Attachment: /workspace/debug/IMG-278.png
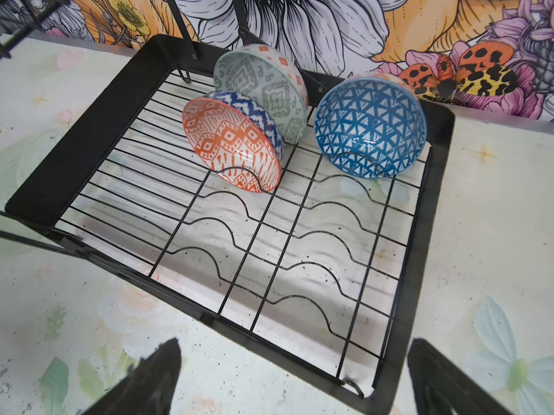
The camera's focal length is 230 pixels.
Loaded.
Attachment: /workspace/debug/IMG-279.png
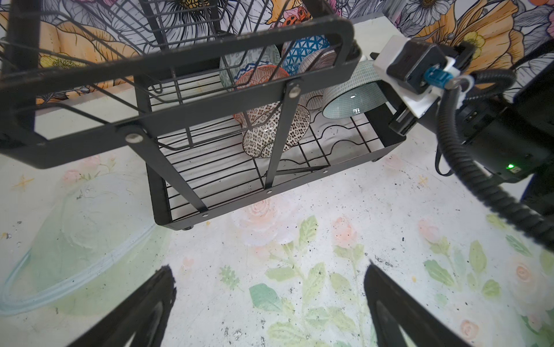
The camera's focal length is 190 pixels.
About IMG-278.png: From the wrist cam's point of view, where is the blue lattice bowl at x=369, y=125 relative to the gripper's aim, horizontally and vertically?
right by 9.6 centimetres, up by 5.4 centimetres
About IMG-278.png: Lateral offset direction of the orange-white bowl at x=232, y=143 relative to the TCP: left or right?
left
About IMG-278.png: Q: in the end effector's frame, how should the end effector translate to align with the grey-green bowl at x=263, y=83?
left by 3.5 centimetres, up by 10.0 centimetres
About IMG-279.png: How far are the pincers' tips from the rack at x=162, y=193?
approx. 26.2 centimetres
